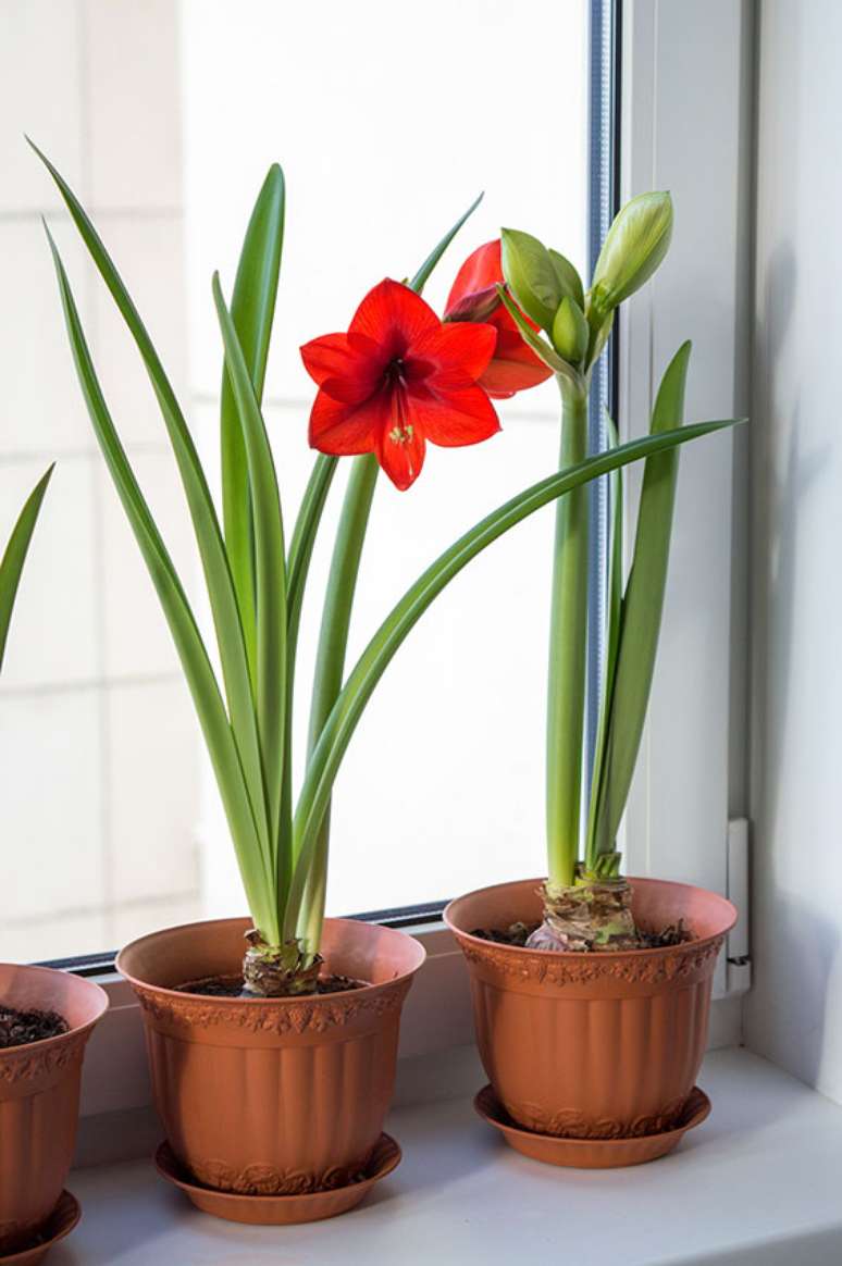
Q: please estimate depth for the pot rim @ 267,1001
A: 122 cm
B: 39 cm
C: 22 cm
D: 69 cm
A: A
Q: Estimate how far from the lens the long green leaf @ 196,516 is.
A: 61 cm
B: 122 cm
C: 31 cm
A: B
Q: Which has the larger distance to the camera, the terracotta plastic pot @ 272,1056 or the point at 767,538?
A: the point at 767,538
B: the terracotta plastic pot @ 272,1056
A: A
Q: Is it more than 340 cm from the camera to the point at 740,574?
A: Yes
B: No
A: B
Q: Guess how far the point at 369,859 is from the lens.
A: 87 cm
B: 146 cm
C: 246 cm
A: B
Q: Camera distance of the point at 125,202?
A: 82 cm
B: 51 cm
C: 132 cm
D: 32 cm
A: C
